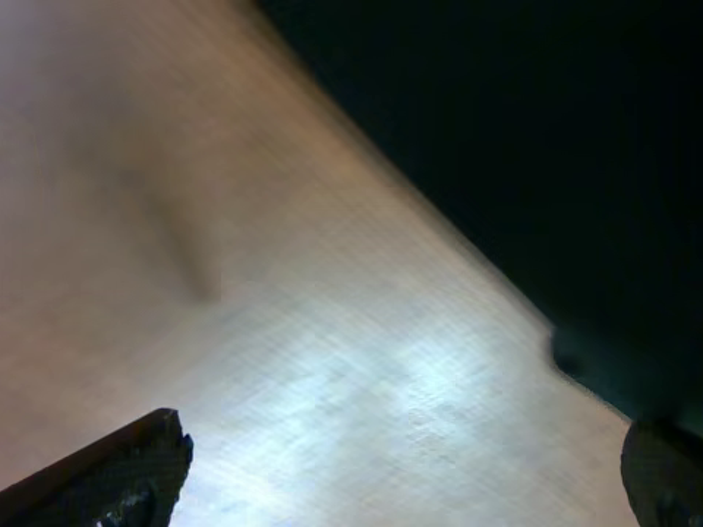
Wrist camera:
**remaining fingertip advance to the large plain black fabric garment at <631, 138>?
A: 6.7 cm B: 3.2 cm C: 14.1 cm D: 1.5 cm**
B

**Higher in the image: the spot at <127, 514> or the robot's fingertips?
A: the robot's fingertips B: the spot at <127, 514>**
A

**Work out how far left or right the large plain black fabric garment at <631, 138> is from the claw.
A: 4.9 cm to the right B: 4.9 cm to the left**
A

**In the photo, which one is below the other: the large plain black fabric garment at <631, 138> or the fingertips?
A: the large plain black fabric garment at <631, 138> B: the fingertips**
B

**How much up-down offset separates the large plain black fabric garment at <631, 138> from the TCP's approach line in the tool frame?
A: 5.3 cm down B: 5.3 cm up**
B

